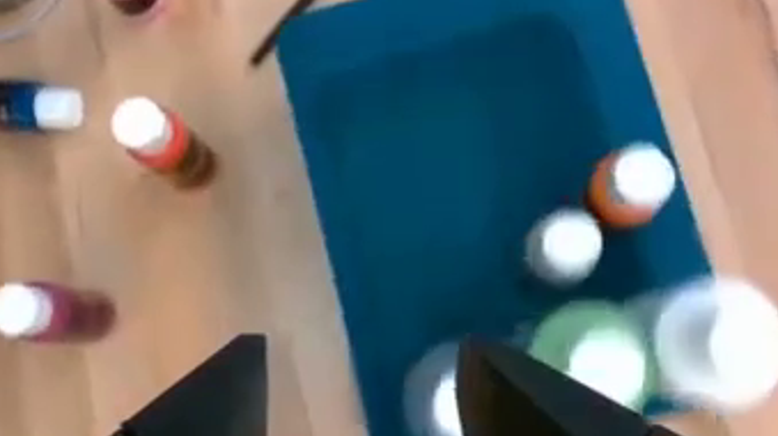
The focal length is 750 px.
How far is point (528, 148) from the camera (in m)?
0.451
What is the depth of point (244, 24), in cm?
49.4
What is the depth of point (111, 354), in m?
0.476
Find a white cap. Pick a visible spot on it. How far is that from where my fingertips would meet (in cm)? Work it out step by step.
Where the fingertips would meet: pixel (381, 372), depth ≈ 10.9 cm
White cap: pixel (646, 180), depth ≈ 34.0 cm
Forward = object depth - fingertip depth = 34.0 - 10.9 = 23.1 cm
Right of the fingertips ≈ 14.4 cm
Down from the fingertips ≈ -4.8 cm
Distance = sqrt(forward^2 + right^2 + down^2) = sqrt(23.1^2 + 14.4^2 + (-4.8)^2) = 27.6 cm
